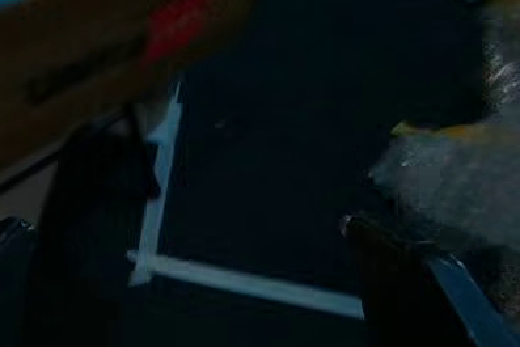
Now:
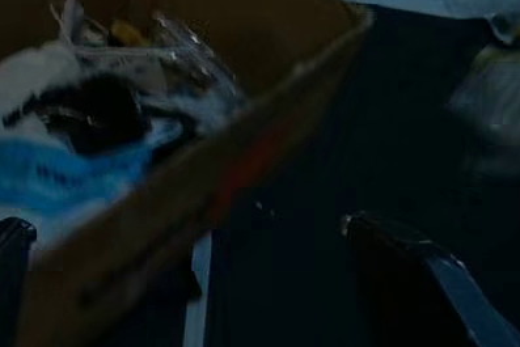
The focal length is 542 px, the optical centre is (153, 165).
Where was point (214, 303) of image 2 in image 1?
[171, 202]
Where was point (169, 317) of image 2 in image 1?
[130, 210]
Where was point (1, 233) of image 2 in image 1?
on the gripper
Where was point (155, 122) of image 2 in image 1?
out of view
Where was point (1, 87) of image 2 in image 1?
out of view
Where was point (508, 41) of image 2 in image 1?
out of view
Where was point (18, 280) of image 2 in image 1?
on the gripper
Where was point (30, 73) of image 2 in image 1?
out of view
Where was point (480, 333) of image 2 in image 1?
on the gripper
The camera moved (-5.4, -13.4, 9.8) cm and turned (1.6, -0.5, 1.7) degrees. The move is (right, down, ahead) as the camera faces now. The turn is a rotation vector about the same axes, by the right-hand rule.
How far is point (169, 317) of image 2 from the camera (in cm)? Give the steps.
Match in image 1: (130, 210)
Lens distortion: small
With the camera's turn undone = (130, 210) rotated by (-1.6, 0.5, -1.7) degrees = (136, 226)
Shift in y = 226 - 317 = -91 px
Pixels from centre = 226 - 165 = 61 px
Depth = (focal length · move down - pixels from centre · move ahead) / shift = (542 · (-13.4) - 61 · 9.8) / (-91) = (-7262.8 - 597.8) / (-91) = -7860.6 / (-91) = 86.4 cm
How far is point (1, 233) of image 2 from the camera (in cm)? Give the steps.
Match in image 1: it moves with the camera, so can't triangulate
Depth ≈ 10.0 cm
